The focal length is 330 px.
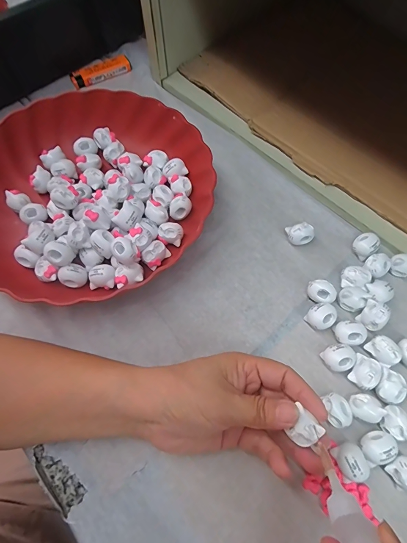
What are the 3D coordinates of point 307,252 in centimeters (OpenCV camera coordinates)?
(10.6, -1.9, 33.6)

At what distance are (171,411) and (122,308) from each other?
0.393 ft

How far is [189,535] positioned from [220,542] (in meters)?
0.022

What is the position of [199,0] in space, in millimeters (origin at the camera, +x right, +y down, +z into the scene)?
(-5, -330, 402)

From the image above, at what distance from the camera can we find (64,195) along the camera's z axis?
32.2cm

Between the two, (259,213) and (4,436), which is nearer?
(4,436)

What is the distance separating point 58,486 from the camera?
255 millimetres

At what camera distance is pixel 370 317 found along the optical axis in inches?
11.33

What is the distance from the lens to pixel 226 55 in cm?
45.4

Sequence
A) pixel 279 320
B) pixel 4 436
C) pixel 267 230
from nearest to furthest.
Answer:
pixel 4 436, pixel 279 320, pixel 267 230

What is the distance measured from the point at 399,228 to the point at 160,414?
0.953 ft

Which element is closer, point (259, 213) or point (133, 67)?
point (259, 213)

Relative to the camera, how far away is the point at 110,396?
23.2 cm

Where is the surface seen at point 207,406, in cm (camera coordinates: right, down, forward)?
(0.2, 9.1, 22.1)

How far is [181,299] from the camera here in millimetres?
315

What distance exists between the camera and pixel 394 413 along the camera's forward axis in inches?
10.00

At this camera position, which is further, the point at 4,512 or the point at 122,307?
the point at 4,512

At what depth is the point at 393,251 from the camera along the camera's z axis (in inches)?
12.93

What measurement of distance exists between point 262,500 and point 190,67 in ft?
1.602

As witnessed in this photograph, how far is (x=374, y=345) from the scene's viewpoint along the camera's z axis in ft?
0.925

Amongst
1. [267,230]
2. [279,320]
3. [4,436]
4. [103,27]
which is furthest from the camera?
[103,27]

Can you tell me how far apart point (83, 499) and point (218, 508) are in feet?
0.337

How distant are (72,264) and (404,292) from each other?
0.316 metres
